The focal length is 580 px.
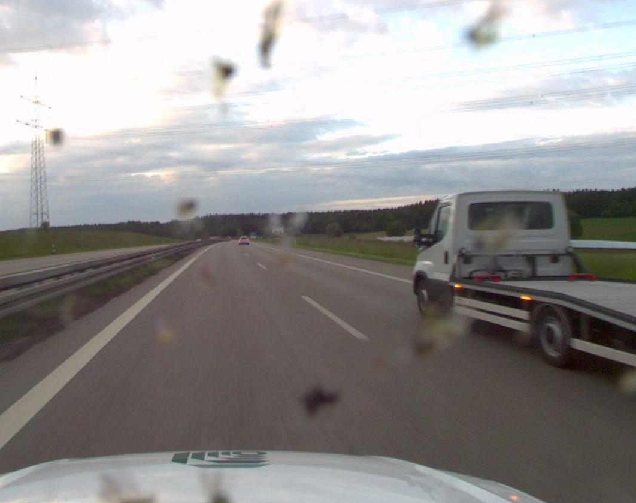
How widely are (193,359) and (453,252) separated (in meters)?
4.83

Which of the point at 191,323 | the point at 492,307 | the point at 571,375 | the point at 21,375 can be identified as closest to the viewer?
the point at 21,375

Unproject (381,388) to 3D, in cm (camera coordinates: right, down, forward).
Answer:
(56, 130, 584)

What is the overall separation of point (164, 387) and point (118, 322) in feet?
14.5

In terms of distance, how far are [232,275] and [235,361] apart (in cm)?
1498

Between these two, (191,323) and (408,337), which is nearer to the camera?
(408,337)

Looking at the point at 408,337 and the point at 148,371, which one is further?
the point at 408,337

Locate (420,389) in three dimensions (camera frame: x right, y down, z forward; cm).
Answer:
(92, 130, 588)

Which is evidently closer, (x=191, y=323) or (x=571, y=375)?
(x=571, y=375)

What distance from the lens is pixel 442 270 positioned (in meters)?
10.2

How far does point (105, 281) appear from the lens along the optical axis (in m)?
15.5

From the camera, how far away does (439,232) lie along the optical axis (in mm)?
9746

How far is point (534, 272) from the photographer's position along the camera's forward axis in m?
8.58

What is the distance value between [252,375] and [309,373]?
0.60 meters

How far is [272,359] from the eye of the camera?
7075mm

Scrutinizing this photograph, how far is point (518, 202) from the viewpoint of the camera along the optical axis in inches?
349

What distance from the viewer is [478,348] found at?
8052 millimetres

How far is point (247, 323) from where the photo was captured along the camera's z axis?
9.84m

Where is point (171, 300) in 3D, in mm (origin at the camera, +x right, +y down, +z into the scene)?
(-3488, 1137, 13414)

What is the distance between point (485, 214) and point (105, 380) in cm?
546

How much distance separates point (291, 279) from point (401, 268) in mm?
7691

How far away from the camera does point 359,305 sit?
12.6m

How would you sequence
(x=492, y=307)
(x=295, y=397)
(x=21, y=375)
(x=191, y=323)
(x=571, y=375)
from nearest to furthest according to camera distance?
(x=295, y=397) → (x=21, y=375) → (x=571, y=375) → (x=492, y=307) → (x=191, y=323)
